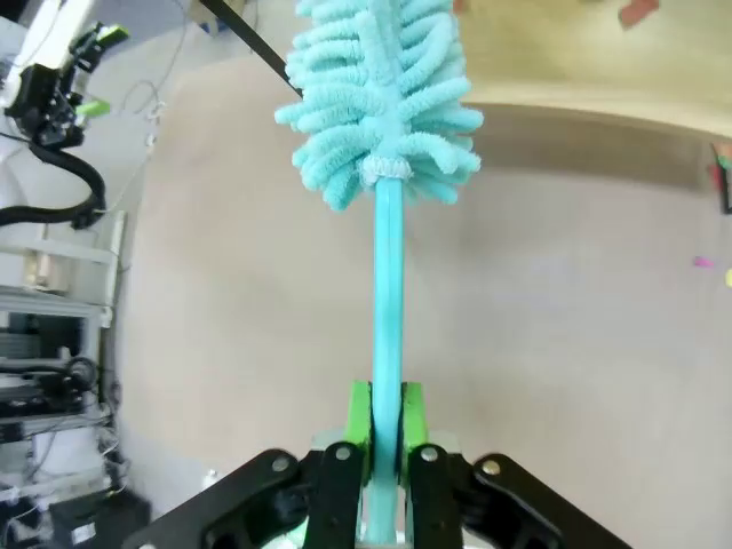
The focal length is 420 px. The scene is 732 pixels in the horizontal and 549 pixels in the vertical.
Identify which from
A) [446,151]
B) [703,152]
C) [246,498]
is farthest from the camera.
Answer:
[703,152]

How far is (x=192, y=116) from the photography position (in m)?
0.625

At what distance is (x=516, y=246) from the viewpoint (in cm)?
38.4

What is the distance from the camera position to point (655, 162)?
318 millimetres

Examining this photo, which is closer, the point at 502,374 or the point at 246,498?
the point at 246,498

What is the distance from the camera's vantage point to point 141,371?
65.7 centimetres

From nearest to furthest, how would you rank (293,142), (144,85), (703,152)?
(703,152) < (293,142) < (144,85)

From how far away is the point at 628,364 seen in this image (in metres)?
0.325

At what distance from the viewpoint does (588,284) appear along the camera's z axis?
34.9cm

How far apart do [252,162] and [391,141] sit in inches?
18.69

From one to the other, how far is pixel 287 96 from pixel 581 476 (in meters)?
0.576

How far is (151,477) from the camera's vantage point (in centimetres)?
150.3

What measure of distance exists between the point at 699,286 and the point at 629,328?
0.083 metres

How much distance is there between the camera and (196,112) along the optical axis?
622mm

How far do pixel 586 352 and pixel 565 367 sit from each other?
2.4 cm

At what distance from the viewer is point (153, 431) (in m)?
0.636

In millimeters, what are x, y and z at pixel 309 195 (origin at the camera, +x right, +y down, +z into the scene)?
(-58, -112, 502)

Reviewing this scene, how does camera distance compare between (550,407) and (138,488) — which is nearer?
(550,407)

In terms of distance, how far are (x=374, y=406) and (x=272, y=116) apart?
51.4 cm

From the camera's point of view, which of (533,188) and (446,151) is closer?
(446,151)

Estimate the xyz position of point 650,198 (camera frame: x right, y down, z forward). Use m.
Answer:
(0.277, -0.083, 0.321)

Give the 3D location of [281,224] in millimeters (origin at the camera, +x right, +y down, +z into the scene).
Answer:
(-94, -78, 519)

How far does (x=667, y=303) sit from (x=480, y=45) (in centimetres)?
27.7
